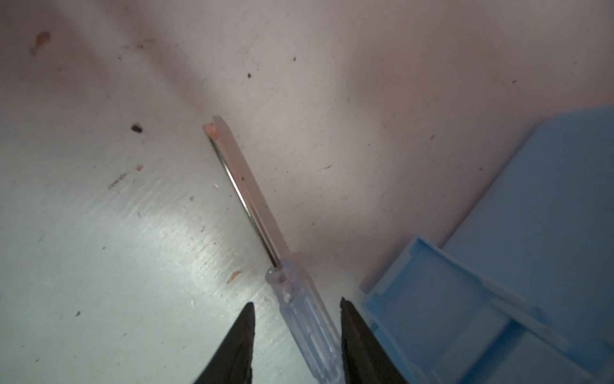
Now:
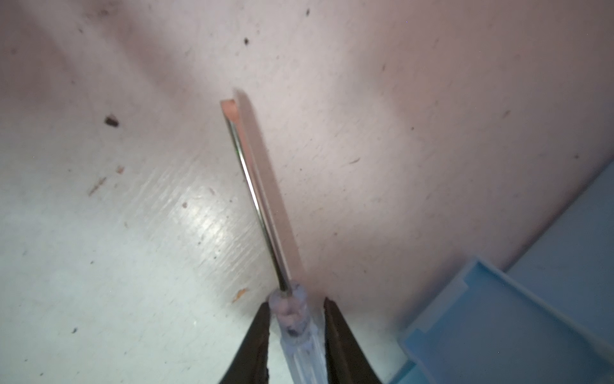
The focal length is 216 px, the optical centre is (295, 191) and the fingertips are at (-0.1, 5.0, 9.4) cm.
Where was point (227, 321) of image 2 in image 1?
[221, 301]
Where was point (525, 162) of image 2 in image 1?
[448, 172]
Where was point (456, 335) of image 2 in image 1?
[403, 293]
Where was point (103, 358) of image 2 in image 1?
[102, 341]
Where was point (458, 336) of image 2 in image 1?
[404, 294]
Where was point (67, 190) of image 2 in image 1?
[90, 183]
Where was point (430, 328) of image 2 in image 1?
[385, 291]
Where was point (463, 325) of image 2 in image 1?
[408, 286]
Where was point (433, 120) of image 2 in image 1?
[383, 139]
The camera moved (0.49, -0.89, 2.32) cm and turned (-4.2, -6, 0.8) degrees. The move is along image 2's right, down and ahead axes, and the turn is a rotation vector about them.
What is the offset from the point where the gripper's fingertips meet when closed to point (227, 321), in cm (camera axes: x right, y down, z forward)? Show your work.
Same point in image 1: (221, 301)
Lens distortion: small
Corrected for the turn = (221, 301) rotated by (4.2, 6, -0.8) degrees = (249, 280)
Shift in y = 280 − 321 = -41 px
Pixels from centre = 280 − 191 = 89 px
Depth = (focal length × move down − pixels from centre × move ahead) ÷ shift = (216 × (-0.89) − 89 × 2.32) ÷ (-41) = (-192.24 − 206.48) ÷ (-41) = -398.72 ÷ (-41) = 9.7 cm
Right of the camera ≈ -3.0 cm
Down from the camera ≈ 5.5 cm
From the fingertips = (right, down, depth) − fingertips = (-3.0, 5.5, 9.7) − (-0.1, 5.0, 9.4) = (-2.9, 0.5, 0.3) cm
Would closing now pinch that exact spot? maybe
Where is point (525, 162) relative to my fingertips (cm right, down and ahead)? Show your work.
Same point in image 1: (448, 172)
Lens distortion: small
Corrected for the turn = (448, 172) rotated by (4.2, 6, -0.8) degrees = (486, 151)
Shift in x = 486 − 525 = -39 px
Pixels from centre = 486 − 295 = 191 px
Depth = (focal length × move right − pixels from centre × move ahead) ÷ shift = (216 × 0.49 − 191 × 2.32) ÷ (-39) = (105.84 − 443.12) ÷ (-39) = -337.28 ÷ (-39) = 8.6 cm
Right of the camera = (x − centre x) × depth ÷ focal length = (525 − 295) × 8.6 ÷ 216 = 9.2 cm
Down from the camera = (y − centre y) × depth ÷ focal length = (162 − 191) × 8.6 ÷ 216 = -1.2 cm
From the fingertips = (right, down, depth) − fingertips = (9.2, -1.2, 8.6) − (-0.1, 5.0, 9.4) = (9.3, -6.2, -0.8) cm
Would closing now pinch that exact spot? no
